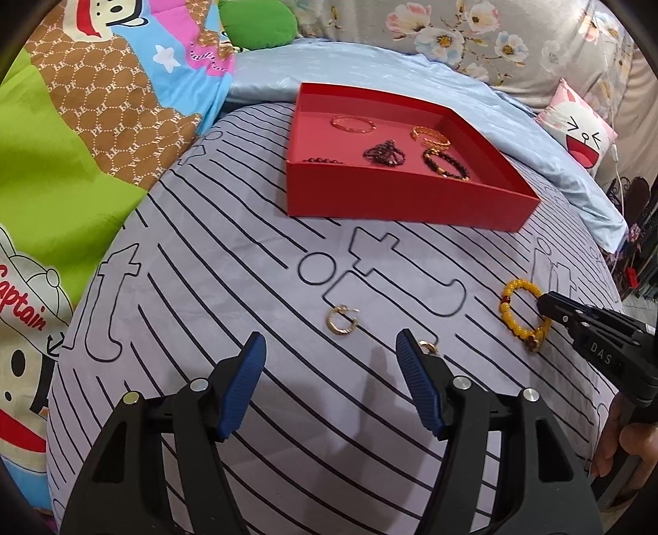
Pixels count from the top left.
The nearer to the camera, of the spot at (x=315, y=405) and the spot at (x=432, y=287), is the spot at (x=315, y=405).
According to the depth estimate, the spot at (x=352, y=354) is 0.138 meters from the camera.
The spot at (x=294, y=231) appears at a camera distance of 0.185 meters.
